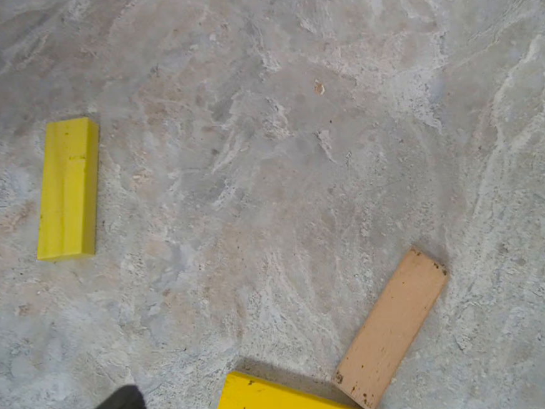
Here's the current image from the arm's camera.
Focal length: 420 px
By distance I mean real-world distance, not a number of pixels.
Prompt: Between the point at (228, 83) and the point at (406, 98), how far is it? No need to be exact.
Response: About 5 inches, straight-line.

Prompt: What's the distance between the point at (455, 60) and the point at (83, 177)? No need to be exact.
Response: Estimated: 11 inches.

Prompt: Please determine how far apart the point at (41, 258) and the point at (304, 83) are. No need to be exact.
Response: The distance is about 8 inches.

